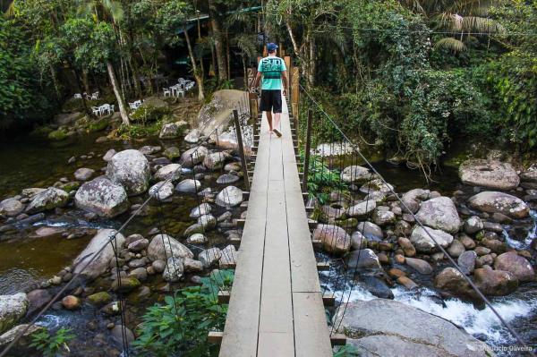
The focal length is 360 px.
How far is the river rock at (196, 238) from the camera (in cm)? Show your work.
Edges: (186, 239), (207, 239)
Physical span ≈ 35.3 cm
Apparent span = 207 - 186 = 21 px
Distance from the camera = focal length · physical span / apparent span = 360 · 35.3 / 21 = 605.1 cm
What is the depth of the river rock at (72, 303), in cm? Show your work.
Edges: (60, 302), (81, 302)
Physical span ≈ 26.4 cm
Apparent span = 81 - 60 = 21 px
Distance from the camera = focal length · physical span / apparent span = 360 · 26.4 / 21 = 452.6 cm
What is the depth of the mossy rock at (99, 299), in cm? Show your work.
Edges: (88, 303), (109, 294)
Physical span ≈ 30.9 cm
Apparent span = √((109 - 88)² + (303 - 294)²) = 23 px
Distance from the camera = focal length · physical span / apparent span = 360 · 30.9 / 23 = 483.7 cm
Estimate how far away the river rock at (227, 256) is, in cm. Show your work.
Edges: (229, 244), (229, 267)
Physical span ≈ 34.4 cm
Apparent span = 267 - 244 = 23 px
Distance from the camera = focal length · physical span / apparent span = 360 · 34.4 / 23 = 538.4 cm
